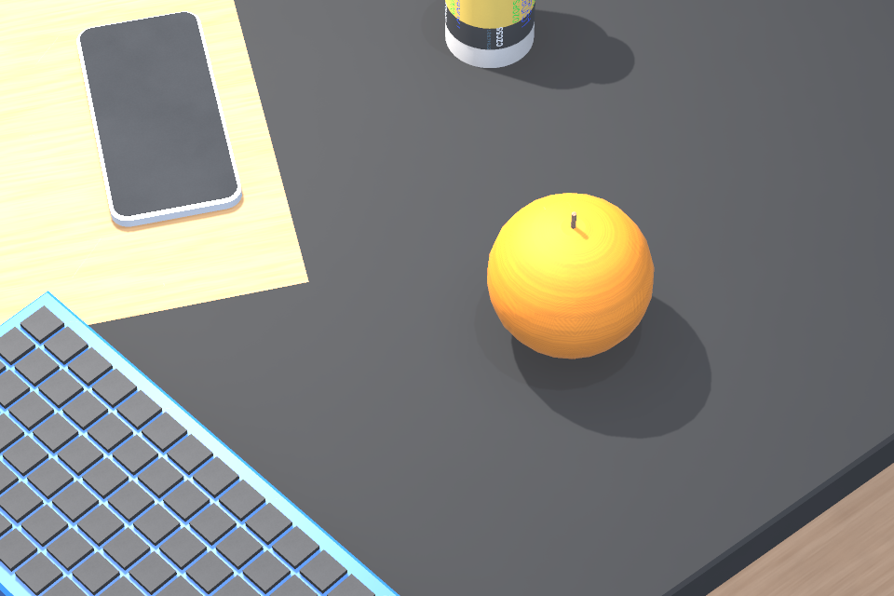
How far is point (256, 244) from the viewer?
123.6 cm

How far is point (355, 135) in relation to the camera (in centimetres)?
128.4

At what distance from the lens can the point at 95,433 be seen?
44.94 inches

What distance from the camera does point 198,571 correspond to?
1093 millimetres

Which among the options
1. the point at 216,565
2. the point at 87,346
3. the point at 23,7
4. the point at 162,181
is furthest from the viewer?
the point at 23,7

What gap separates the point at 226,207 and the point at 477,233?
136mm

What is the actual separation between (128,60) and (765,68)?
14.22 inches

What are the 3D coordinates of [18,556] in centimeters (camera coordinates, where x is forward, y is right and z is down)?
(109.9, -20.3, 12.3)

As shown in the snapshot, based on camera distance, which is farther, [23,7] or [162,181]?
[23,7]

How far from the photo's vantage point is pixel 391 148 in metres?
1.278

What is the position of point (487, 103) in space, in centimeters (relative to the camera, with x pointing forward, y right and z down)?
(129.8, 2.3, -10.9)

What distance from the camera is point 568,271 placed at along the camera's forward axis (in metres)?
1.132

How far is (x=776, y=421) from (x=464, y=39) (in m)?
0.294

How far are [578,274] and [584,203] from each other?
0.043 meters

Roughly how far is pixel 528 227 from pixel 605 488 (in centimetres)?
13.4

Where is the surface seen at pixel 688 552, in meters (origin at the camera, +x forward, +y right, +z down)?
(1.118, 0.117, 0.123)

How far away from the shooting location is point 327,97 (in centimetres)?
130.2

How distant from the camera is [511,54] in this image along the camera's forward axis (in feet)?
4.299

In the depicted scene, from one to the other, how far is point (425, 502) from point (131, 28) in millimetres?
359

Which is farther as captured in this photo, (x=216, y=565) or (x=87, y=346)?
(x=87, y=346)

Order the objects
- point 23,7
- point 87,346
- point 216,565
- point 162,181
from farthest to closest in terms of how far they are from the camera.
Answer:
point 23,7, point 162,181, point 87,346, point 216,565

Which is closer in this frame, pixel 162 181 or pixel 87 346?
pixel 87 346

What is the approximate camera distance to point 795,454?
3.780 feet
